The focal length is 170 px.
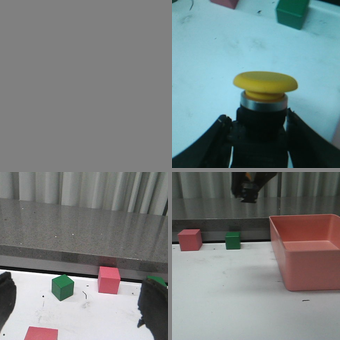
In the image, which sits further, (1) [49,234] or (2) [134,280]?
(1) [49,234]

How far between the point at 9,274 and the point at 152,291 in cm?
7.2

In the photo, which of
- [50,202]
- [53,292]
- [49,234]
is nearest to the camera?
[53,292]

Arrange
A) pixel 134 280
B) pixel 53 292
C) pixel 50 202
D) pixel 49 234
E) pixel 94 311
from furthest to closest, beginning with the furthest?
pixel 50 202
pixel 49 234
pixel 134 280
pixel 53 292
pixel 94 311

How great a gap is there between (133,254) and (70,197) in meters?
0.668

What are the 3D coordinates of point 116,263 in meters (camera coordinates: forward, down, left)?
(0.576, 0.025, -0.107)

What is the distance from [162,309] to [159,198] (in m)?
1.157

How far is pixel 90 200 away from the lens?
110.2cm

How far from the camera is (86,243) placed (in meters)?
0.627

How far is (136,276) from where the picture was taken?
1.968 ft

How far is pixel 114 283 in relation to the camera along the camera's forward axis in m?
0.527

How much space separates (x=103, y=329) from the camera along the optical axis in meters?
0.433

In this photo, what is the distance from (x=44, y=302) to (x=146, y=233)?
542mm

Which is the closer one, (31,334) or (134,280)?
(31,334)

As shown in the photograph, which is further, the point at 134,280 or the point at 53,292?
the point at 134,280

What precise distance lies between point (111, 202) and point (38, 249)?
714 millimetres

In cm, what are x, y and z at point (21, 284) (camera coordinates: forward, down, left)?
(54.7, 8.9, 19.7)

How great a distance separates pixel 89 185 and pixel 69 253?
665 mm

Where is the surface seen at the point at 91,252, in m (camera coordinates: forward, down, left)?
(0.572, -0.011, -0.025)

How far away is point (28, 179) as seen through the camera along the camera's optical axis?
1043mm

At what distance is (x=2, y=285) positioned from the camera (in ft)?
0.267

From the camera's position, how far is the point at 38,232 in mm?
676

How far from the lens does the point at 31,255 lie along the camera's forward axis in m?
0.579
